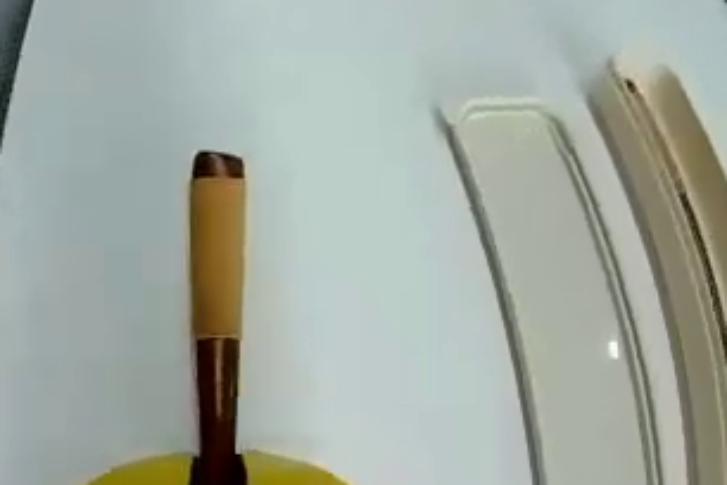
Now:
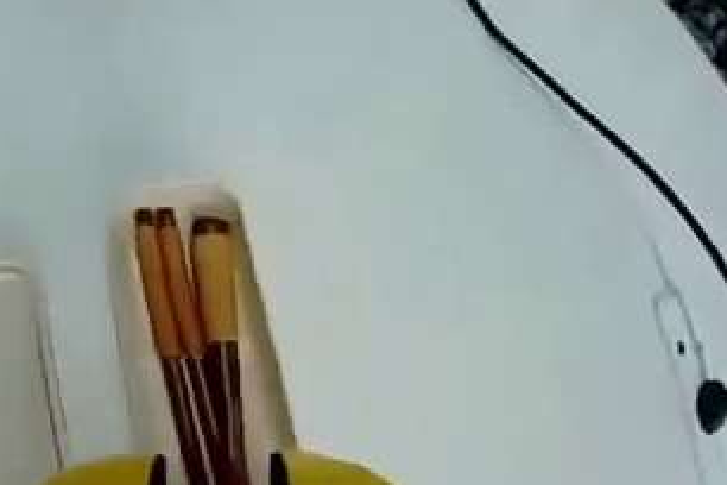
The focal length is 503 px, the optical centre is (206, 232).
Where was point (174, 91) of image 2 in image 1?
out of view
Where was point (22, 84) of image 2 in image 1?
out of view
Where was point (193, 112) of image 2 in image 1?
[595, 16]
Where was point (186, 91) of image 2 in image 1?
out of view
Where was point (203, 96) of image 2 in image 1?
[594, 5]
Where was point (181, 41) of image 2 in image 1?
out of view
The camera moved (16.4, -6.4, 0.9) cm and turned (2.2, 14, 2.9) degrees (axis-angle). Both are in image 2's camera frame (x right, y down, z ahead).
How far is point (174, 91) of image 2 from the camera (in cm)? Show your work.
In image 1: out of view, so can't triangulate
Depth by eye: about 24.8 cm
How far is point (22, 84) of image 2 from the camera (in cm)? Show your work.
In image 1: out of view, so can't triangulate
Depth by eye: about 24.1 cm
